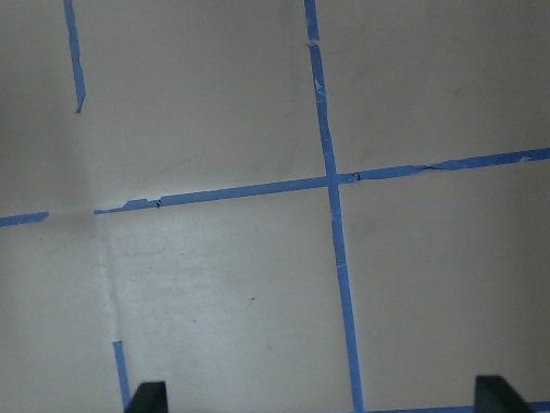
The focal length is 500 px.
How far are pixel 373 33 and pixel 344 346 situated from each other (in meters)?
0.30

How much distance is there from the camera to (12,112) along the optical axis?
20.85 inches

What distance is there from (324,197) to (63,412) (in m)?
0.37

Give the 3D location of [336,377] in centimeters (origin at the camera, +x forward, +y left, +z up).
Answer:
(50.2, -6.1, -17.1)

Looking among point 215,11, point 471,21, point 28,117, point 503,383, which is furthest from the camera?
point 28,117

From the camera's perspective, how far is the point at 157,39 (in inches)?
19.61

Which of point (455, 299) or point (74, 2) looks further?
point (74, 2)

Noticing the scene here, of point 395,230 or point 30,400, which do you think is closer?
point 395,230

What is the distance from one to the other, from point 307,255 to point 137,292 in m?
0.18

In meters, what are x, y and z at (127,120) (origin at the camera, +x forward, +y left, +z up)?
(0.511, 0.149, 0.087)

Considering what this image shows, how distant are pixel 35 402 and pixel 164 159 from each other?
0.31 meters

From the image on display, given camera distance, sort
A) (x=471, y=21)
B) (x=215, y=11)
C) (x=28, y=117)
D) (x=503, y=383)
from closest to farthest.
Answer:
(x=503, y=383), (x=471, y=21), (x=215, y=11), (x=28, y=117)

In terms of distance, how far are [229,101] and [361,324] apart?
0.833ft

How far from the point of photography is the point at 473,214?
18.37 inches

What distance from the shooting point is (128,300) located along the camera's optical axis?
1.735ft

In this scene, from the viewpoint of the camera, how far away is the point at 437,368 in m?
0.48

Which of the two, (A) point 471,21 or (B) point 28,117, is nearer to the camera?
(A) point 471,21

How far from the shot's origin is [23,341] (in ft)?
1.81

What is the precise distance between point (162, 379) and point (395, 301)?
25.6cm

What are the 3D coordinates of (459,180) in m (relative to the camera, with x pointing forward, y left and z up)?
(0.466, -0.172, 0.024)

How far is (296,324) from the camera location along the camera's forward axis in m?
0.50

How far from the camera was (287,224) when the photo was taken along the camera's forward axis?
49.5 cm

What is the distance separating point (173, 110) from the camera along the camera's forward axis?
1.648 feet
